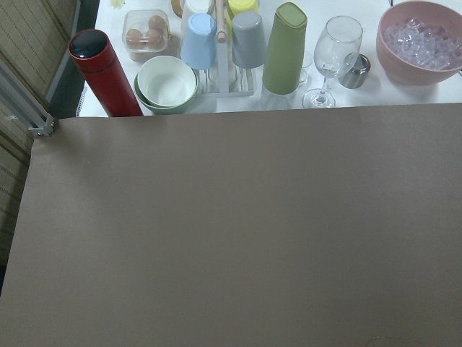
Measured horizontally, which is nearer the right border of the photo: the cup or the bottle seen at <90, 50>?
The cup.
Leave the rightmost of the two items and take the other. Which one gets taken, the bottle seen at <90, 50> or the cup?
The bottle.
